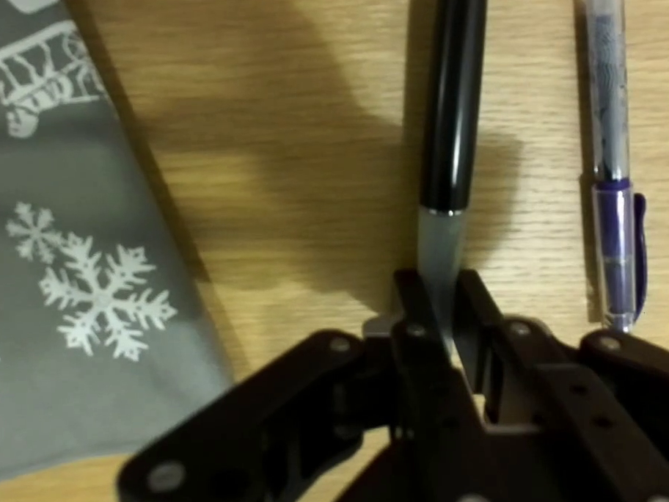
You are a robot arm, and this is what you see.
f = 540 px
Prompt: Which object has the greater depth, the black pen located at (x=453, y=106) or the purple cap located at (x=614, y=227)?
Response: the purple cap

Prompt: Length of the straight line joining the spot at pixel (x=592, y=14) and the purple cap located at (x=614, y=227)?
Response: 61mm

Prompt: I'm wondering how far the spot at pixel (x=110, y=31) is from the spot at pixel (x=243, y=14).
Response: 34mm

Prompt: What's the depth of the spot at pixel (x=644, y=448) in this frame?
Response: 80mm

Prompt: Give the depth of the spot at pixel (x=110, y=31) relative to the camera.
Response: 138mm

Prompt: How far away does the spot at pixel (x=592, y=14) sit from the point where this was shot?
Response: 142mm

